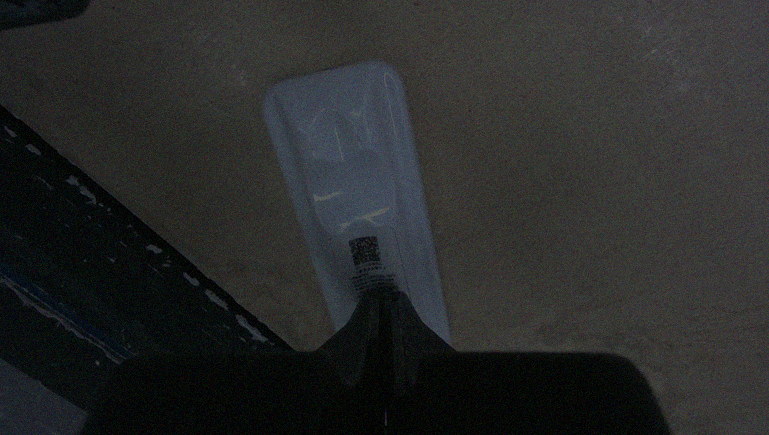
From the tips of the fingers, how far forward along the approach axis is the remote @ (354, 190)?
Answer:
About 1.9 centimetres.
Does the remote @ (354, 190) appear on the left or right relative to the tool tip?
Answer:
Easy: left.
